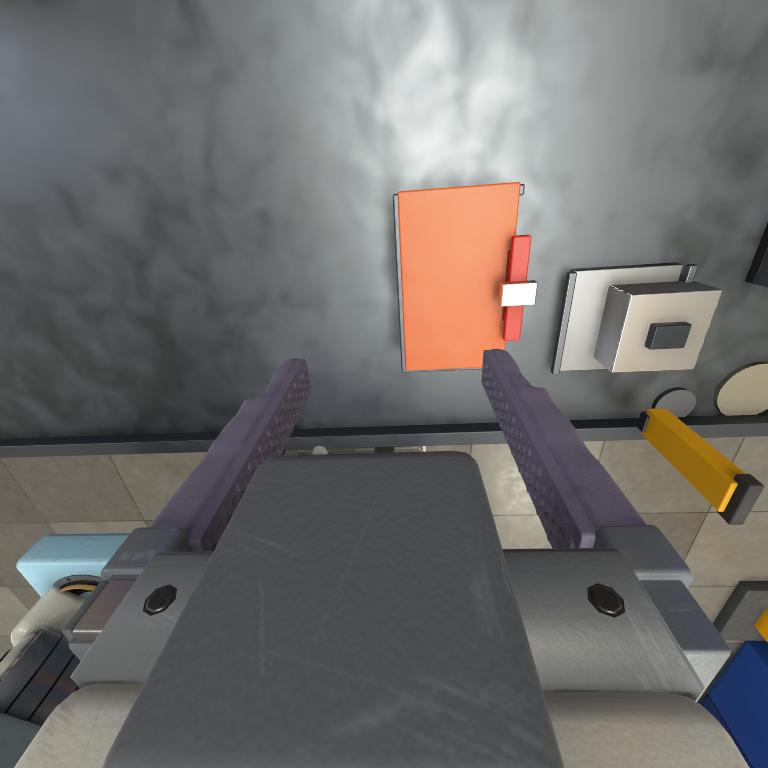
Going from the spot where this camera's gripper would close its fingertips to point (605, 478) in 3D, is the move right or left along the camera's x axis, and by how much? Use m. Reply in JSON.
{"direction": "right", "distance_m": 0.048}

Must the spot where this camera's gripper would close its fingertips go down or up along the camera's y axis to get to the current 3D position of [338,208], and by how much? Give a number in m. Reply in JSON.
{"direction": "up", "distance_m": 0.208}

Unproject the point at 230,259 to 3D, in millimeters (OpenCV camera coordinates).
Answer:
(-203, -164, 474)

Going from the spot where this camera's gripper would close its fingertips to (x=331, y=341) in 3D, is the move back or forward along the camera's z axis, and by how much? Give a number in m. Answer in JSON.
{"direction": "forward", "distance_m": 0.354}

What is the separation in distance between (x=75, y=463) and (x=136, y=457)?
0.343 m

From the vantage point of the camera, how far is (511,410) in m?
0.121

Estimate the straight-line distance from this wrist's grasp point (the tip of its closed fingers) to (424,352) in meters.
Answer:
0.271

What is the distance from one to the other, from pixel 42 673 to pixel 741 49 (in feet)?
3.075

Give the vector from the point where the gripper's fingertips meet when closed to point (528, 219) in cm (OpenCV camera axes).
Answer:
(17.1, -19.3, 26.8)

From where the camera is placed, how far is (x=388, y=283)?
47.9 centimetres

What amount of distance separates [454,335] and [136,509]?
7.424 ft

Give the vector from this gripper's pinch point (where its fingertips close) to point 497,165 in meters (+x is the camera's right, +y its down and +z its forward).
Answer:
(0.125, -0.244, 0.243)

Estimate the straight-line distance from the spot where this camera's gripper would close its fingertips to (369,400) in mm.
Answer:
400

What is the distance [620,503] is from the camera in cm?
7.9

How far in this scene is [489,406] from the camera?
0.562 m

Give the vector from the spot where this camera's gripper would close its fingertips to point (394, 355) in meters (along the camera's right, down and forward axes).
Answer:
(0.011, -0.035, 0.360)

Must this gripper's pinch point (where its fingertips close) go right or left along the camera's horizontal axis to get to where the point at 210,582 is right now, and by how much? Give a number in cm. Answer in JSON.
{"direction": "left", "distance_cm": 2.2}

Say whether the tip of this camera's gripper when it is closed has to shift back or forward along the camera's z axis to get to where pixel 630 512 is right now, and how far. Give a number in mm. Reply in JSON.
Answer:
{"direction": "back", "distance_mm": 91}

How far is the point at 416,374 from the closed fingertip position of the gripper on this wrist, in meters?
0.375

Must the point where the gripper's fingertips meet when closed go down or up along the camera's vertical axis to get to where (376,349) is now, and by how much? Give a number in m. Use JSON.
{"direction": "up", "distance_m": 0.044}
